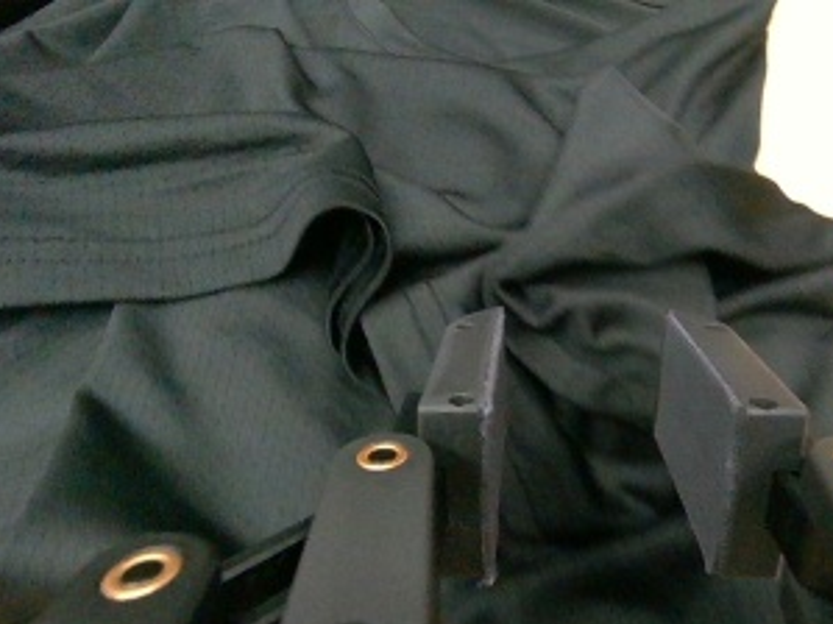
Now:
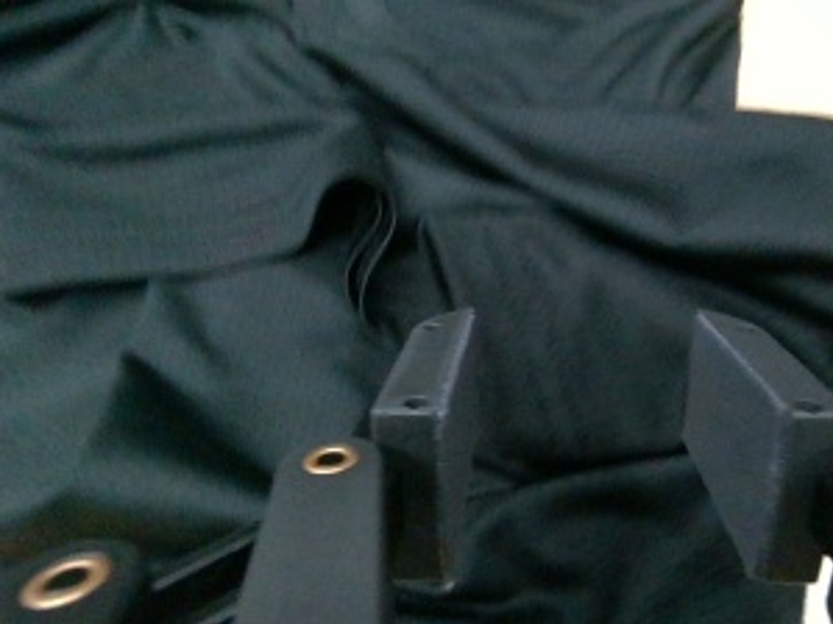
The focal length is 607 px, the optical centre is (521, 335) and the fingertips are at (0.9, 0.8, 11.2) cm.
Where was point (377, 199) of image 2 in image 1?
[367, 226]
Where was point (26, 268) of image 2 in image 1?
out of view
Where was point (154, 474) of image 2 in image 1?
[96, 543]
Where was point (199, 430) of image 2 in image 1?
[157, 483]
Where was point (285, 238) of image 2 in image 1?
[264, 264]
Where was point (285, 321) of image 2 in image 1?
[259, 359]
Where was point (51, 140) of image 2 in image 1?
[11, 141]
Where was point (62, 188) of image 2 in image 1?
[21, 196]
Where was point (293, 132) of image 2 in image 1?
[279, 143]
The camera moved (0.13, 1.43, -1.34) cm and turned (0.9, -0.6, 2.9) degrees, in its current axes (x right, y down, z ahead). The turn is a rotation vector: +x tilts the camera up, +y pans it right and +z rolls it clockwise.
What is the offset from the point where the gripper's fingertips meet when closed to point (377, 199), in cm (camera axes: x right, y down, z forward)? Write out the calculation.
In image 1: (367, 226)
Lens distortion: small
Without the rotation = (367, 226) rotated by (-0.9, 0.6, -2.9) degrees = (369, 244)
Parallax in y = 244 - 199 = 45 px
Pixels from centre = 244 - 335 = -91 px
Depth = (focal length * move down - pixels from centre * move ahead) / parallax = (607 * 1.43 - (-91) * (-1.34)) / 45 = (868.01 - 121.94) / 45 = 746.07 / 45 = 16.6 cm
Right of the camera = (x - centre x) * depth / focal length = (377 - 521) * 16.6 / 607 = -3.9 cm
Down from the camera = (y - centre y) * depth / focal length = (199 - 335) * 16.6 / 607 = -3.7 cm
From the fingertips = (right, down, depth) - fingertips = (-3.9, -3.7, 16.6) - (0.9, 0.8, 11.2) = (-4.8, -4.5, 5.4) cm
Is that point where the fingertips would close? no
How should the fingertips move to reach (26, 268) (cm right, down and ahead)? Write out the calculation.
In image 1: out of view, so can't triangulate
Depth ≈ 15.3 cm
Right of the camera = (x - centre x) * depth / focal length = (26 - 521) * 15.3 / 607 = -12.5 cm
Down from the camera = (y - centre y) * depth / focal length = (268 - 335) * 15.3 / 607 = -1.7 cm
From the fingertips = (right, down, depth) - fingertips = (-12.5, -1.7, 15.3) - (0.9, 0.8, 11.2) = (-13.4, -2.5, 4.1) cm
Is that point where the fingertips would close? no
